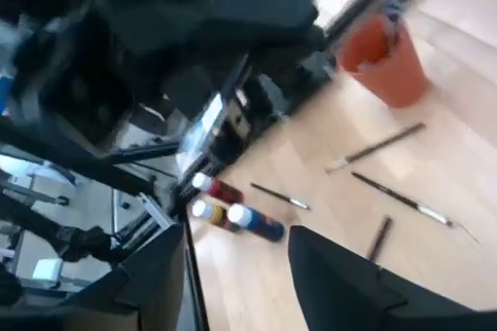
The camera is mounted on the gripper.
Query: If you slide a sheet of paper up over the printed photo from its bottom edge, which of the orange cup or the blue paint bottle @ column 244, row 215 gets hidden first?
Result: the blue paint bottle
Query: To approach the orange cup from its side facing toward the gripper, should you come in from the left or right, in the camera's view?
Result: left
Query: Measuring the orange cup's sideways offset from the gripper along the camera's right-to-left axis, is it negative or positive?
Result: negative
